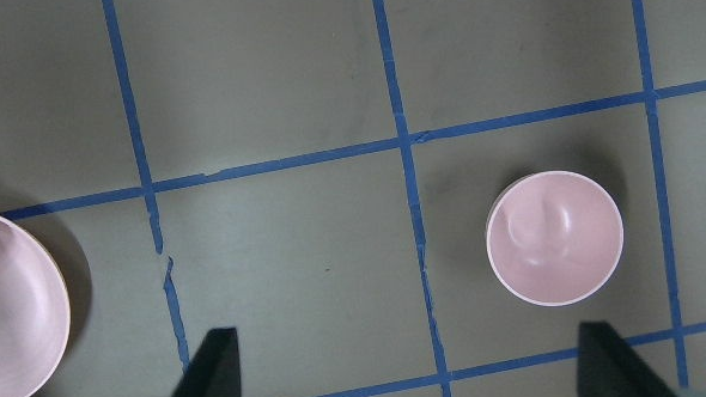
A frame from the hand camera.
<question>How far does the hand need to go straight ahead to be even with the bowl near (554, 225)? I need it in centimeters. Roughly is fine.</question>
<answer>37</answer>
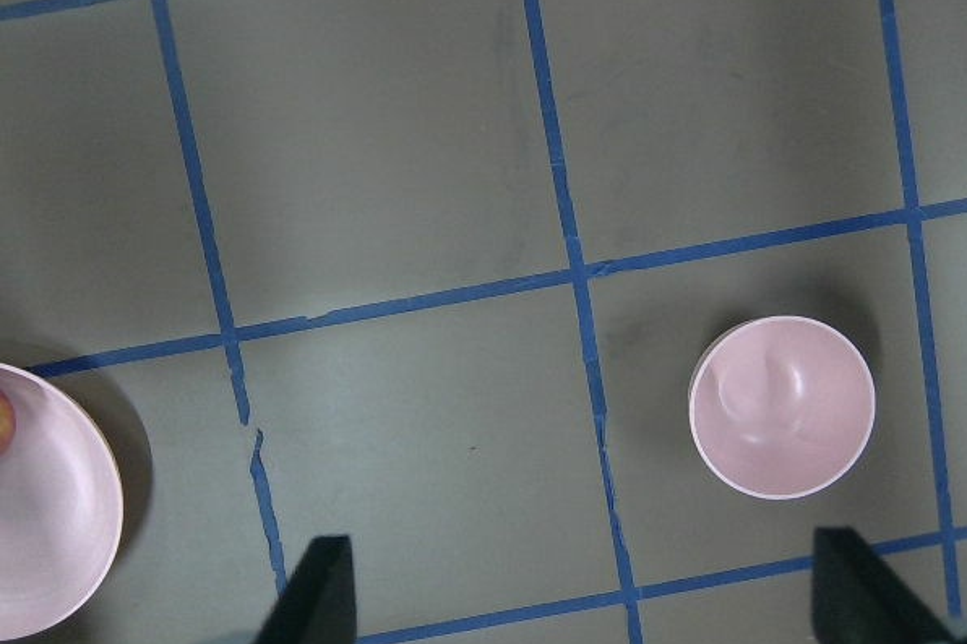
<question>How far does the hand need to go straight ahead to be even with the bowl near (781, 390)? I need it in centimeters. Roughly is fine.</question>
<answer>37</answer>
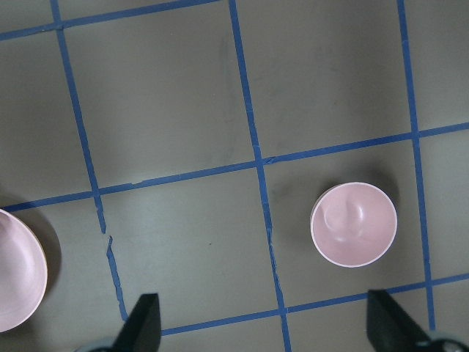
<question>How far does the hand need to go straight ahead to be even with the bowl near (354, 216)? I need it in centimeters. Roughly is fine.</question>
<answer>36</answer>
